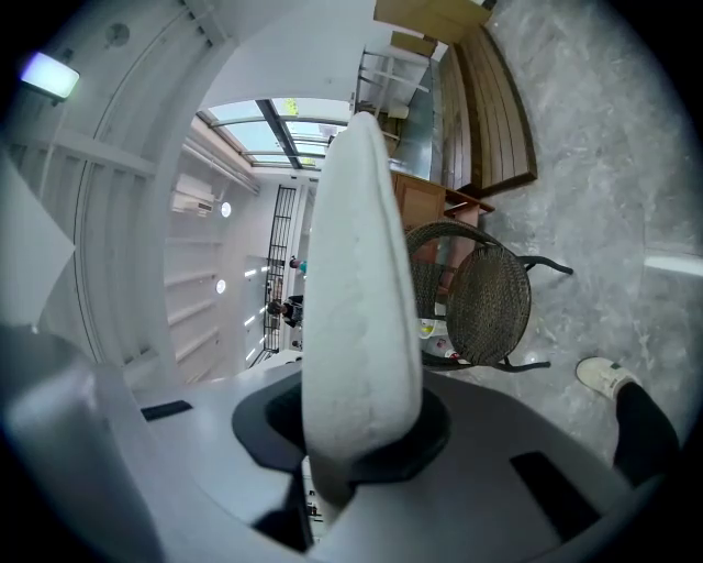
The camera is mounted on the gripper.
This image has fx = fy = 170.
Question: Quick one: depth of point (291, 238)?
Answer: ~23.6 ft

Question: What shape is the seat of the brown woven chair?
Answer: The seat is rounded.

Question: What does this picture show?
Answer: It is a sideways fisheye view of a bright indoor space with a white padded gripper finger in front, a brown woven chair, wooden furniture, a grey floor and a person's foot at the edge.

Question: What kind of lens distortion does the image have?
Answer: Strong fisheye distortion with dark corners.

